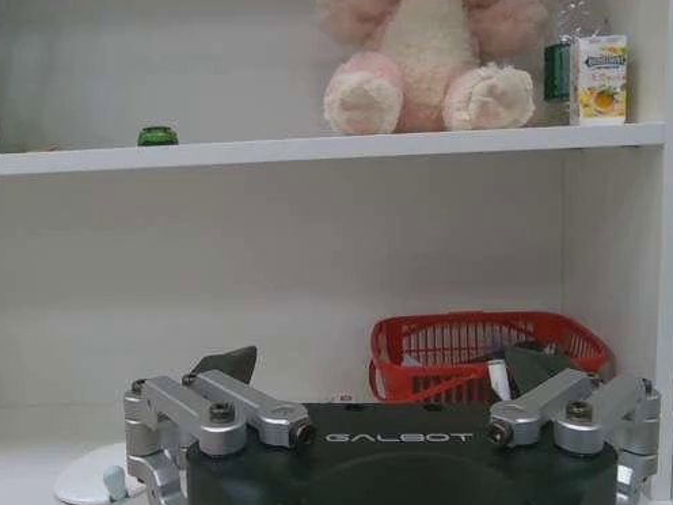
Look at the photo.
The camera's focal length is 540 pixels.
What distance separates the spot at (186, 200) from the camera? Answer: It's about 0.714 m away.
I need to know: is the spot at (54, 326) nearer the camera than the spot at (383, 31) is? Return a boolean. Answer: False
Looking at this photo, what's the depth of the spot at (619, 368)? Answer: 0.548 m or so.
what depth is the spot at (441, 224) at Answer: 0.697 m from the camera.
